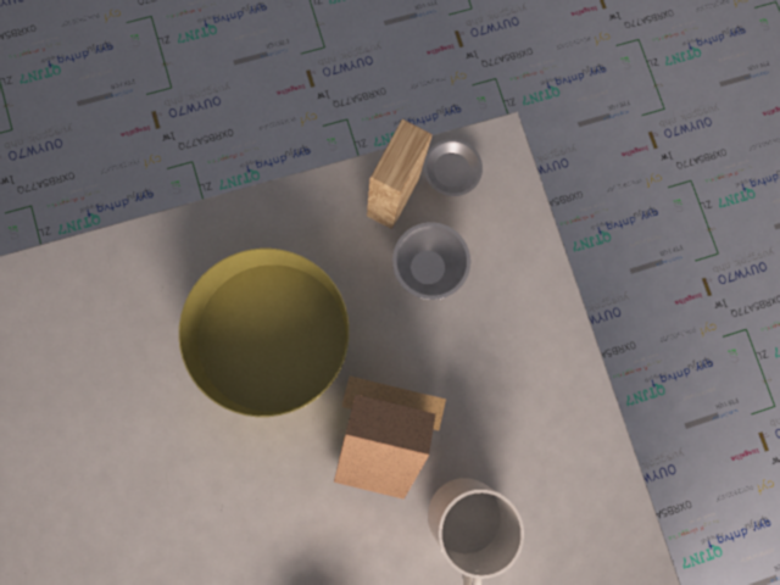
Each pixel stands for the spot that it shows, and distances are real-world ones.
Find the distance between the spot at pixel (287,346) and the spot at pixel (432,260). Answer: 0.207 meters
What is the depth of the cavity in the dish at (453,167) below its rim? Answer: 0.010 meters
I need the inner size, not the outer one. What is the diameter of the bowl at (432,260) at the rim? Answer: 0.083 meters
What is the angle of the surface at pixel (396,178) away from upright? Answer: 90°
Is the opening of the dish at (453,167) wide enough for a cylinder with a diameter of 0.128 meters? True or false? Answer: false
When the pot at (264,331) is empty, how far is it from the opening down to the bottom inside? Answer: 0.076 meters
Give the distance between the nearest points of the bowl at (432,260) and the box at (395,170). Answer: 0.020 meters
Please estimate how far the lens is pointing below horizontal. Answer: 81°
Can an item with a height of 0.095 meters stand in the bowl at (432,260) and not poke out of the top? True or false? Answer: false
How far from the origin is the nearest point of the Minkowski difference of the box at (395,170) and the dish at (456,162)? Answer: 0.008 meters
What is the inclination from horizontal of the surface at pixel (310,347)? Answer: 0°
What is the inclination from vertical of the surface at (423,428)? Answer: 66°
